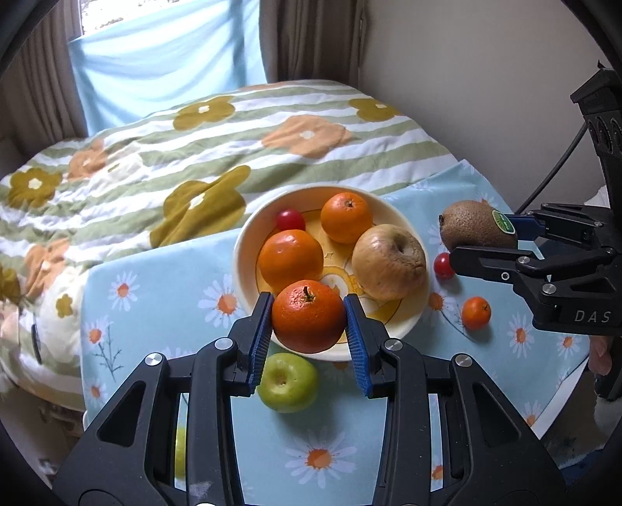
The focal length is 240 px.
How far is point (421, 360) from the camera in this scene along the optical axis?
6.8cm

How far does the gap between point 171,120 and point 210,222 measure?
2.033 feet

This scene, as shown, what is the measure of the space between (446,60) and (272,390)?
113.1 cm

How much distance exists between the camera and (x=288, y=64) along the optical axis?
1.107 metres

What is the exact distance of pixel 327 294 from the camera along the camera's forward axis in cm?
10.9

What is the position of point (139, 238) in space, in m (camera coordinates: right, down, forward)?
(-0.427, 0.000, 0.493)

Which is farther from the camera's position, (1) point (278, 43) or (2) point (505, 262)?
(1) point (278, 43)

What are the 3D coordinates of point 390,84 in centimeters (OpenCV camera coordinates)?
(42.0, -79.5, 100.8)

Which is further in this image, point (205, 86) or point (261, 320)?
point (205, 86)

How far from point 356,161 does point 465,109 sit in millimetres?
554

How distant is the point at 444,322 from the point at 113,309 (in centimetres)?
39.3

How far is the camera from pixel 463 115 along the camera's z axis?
0.713 metres

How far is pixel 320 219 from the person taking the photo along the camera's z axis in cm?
26.3

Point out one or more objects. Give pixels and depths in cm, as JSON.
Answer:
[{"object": "orange mandarin", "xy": [307, 315], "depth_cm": 9.9}, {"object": "daisy-print desk", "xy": [163, 280], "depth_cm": 24.1}, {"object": "cream bowl", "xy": [249, 241], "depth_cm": 24.7}]

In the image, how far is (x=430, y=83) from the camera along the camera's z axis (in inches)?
31.00

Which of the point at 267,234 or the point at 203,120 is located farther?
the point at 203,120

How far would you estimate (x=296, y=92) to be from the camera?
0.929 m

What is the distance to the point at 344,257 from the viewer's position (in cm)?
26.4
